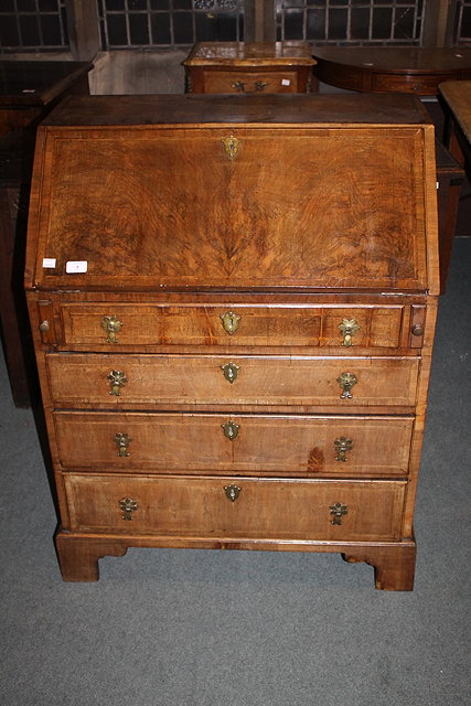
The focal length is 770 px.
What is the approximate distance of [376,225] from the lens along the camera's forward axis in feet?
7.45

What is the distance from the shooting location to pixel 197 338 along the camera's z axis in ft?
7.73

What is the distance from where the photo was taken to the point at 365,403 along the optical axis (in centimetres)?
244

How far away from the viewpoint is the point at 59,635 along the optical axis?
103 inches

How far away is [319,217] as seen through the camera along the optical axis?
2.29 m

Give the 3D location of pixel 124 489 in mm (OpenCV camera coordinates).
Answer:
(-386, 472, 2660)

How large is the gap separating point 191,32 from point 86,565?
4.92 meters

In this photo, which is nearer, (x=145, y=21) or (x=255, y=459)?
(x=255, y=459)

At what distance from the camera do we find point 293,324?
91.0 inches

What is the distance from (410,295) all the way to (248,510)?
961 mm

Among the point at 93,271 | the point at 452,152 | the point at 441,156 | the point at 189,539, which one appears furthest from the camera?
the point at 452,152

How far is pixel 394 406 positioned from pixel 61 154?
131 cm

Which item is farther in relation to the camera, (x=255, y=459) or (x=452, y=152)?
(x=452, y=152)

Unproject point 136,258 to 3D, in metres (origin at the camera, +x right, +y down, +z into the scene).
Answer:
(-0.30, -0.28, 2.29)

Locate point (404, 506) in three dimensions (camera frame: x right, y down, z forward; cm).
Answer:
(57, 52, 261)

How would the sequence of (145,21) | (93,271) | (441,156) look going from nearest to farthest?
(93,271) < (441,156) < (145,21)

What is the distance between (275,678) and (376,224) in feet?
4.83

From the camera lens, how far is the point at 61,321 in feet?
7.73

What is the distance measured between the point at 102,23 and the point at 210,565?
197 inches

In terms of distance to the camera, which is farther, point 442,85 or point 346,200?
point 442,85

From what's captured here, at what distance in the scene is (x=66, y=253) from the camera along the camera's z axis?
7.55 feet

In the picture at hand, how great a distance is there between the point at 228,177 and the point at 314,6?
449 centimetres

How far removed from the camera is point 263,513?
2676mm
